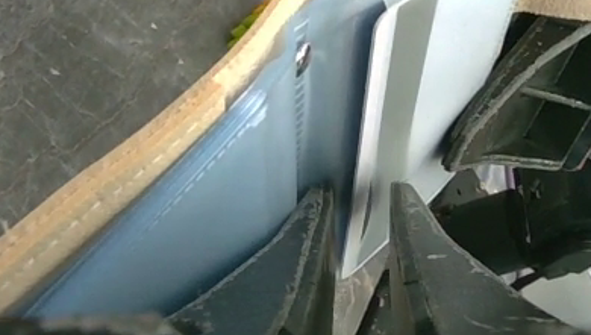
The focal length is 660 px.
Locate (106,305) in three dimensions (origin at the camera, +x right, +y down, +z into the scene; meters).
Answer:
(-0.026, 0.019, 0.098)

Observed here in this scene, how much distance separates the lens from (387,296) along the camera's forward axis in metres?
0.447

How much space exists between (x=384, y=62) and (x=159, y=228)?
1.97 inches

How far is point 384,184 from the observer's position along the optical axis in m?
0.153

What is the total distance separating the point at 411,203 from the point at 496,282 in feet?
0.126

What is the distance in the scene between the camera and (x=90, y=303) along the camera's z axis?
0.312 feet

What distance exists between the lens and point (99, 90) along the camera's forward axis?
1.057ft

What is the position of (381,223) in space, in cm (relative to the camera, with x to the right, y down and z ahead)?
(2.2, 1.4, 16.3)

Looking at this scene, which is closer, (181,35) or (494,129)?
(494,129)

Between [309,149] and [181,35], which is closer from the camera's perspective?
[309,149]

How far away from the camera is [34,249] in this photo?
0.088 meters

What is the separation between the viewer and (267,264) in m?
0.099

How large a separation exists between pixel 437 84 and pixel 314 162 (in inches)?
1.46

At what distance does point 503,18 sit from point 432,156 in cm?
4.0

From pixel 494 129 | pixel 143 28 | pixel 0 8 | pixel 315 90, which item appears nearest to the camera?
pixel 315 90

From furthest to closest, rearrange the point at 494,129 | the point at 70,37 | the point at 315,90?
1. the point at 70,37
2. the point at 494,129
3. the point at 315,90

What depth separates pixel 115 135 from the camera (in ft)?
1.059

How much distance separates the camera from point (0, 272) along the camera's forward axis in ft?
0.288

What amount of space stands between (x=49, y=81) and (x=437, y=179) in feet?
0.644

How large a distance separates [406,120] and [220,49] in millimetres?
272

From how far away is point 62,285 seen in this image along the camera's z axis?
9.1cm

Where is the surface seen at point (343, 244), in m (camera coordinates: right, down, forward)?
(0.011, 0.017, 0.145)

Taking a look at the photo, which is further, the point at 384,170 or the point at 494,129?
the point at 494,129
